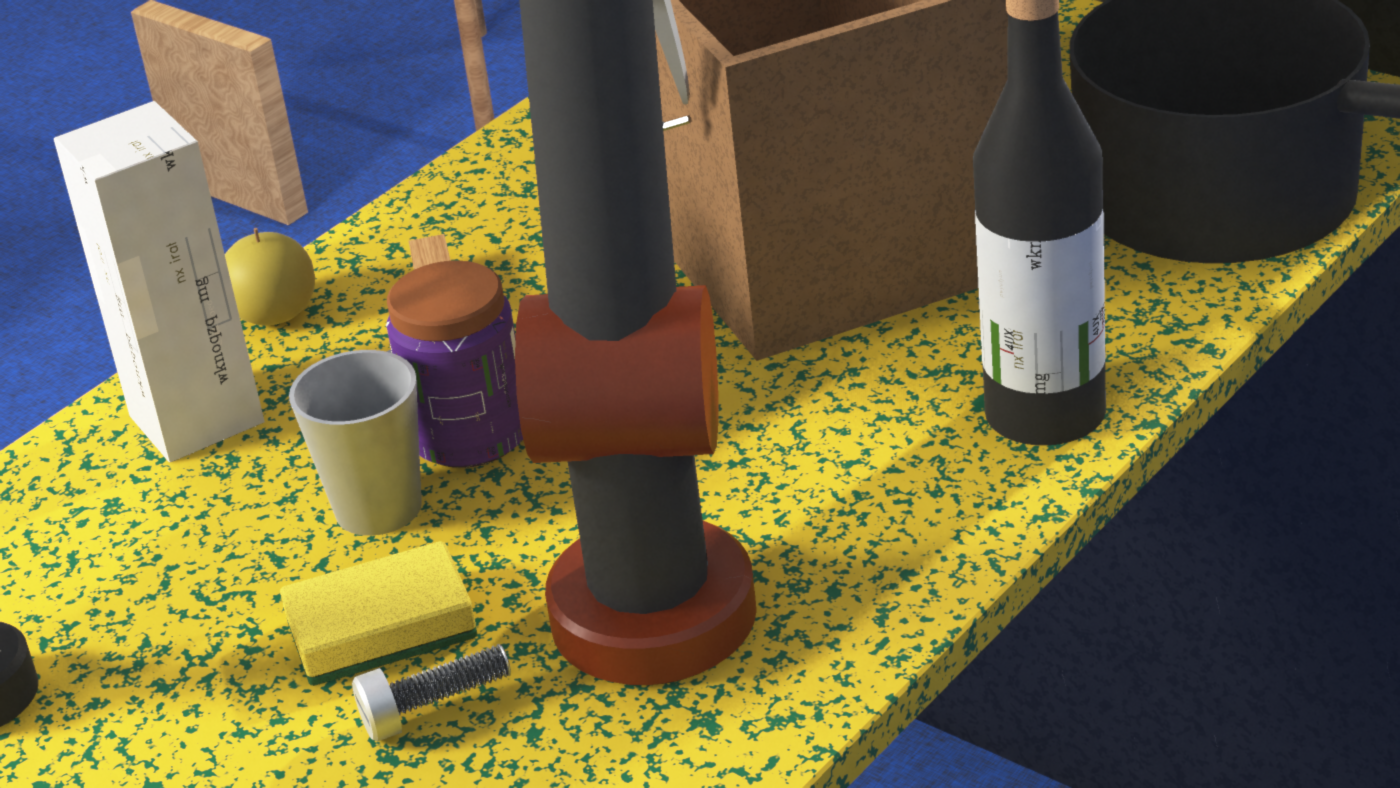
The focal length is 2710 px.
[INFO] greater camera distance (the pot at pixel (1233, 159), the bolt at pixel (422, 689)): The pot.
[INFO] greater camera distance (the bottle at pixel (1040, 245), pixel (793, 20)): Pixel (793, 20).
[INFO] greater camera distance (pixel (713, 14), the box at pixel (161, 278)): Pixel (713, 14).
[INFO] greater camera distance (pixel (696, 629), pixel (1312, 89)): Pixel (1312, 89).
